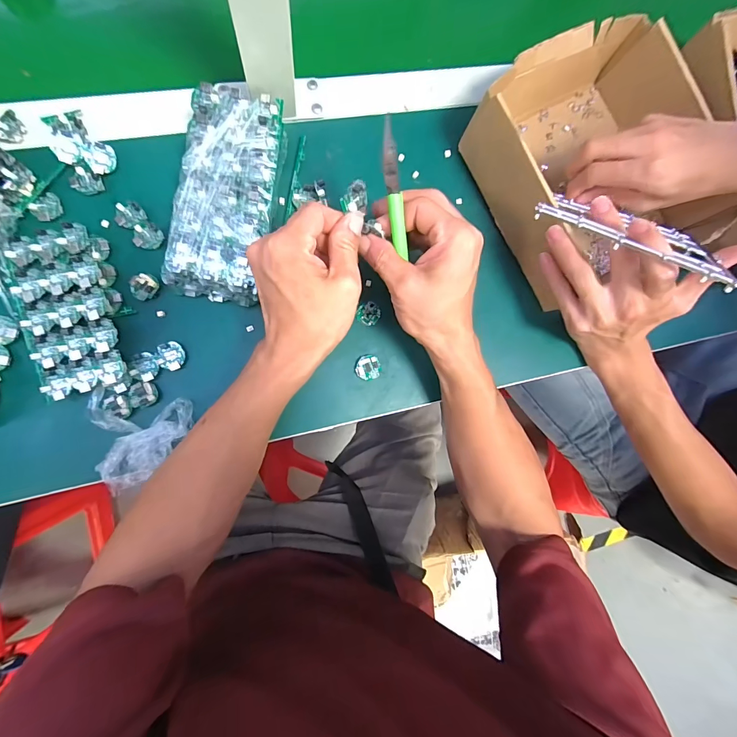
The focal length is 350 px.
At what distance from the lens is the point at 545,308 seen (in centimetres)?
37.1

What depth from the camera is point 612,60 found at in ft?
1.213

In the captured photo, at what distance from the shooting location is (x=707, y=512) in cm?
35.6

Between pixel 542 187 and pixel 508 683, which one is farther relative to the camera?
pixel 542 187

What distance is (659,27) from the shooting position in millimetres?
326

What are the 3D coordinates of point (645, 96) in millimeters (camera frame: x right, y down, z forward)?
(278, -273, 354)

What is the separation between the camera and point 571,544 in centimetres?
77.9

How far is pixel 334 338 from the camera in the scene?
0.883 feet

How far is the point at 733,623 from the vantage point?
41.95 inches

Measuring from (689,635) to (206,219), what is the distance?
179.4 cm

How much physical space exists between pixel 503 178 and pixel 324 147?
0.177m

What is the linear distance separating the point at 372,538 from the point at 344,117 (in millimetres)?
493

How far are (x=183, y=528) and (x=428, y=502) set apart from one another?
363mm

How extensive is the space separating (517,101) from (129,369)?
17.67 inches

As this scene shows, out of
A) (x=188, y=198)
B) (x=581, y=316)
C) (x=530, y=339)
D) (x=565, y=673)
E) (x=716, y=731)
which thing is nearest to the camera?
(x=565, y=673)

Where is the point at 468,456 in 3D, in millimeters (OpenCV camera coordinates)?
(93, 82, 328)

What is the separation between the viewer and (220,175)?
289mm

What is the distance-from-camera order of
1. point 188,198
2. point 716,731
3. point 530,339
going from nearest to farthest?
1. point 188,198
2. point 530,339
3. point 716,731

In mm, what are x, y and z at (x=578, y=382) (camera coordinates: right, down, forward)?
(320, 21, 536)

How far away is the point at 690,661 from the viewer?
46.26 inches

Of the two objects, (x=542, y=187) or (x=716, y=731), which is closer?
(x=542, y=187)

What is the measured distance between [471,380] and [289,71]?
30.2 centimetres

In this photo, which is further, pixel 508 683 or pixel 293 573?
pixel 293 573
